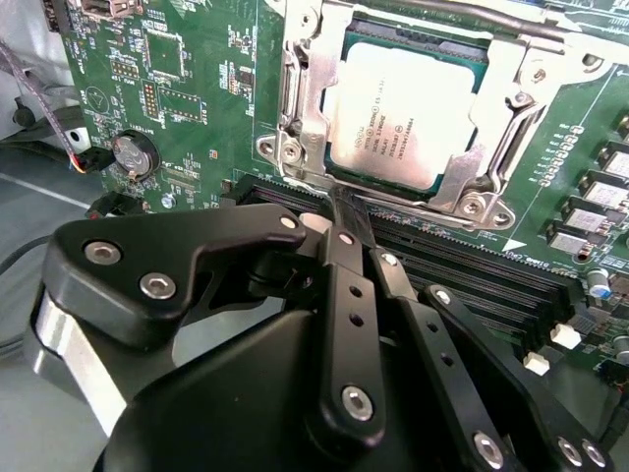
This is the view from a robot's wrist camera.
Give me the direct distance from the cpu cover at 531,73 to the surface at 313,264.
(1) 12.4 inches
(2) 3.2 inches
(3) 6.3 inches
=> (2)
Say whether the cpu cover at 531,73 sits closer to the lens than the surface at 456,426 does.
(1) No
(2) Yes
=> (1)
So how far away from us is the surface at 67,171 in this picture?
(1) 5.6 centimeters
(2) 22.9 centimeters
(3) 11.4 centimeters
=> (2)
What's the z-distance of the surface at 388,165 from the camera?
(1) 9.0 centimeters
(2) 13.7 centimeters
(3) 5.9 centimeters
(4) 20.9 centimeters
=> (2)
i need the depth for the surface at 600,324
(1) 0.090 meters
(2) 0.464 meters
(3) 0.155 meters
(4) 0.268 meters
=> (3)
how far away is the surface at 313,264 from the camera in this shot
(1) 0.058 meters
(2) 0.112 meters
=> (2)
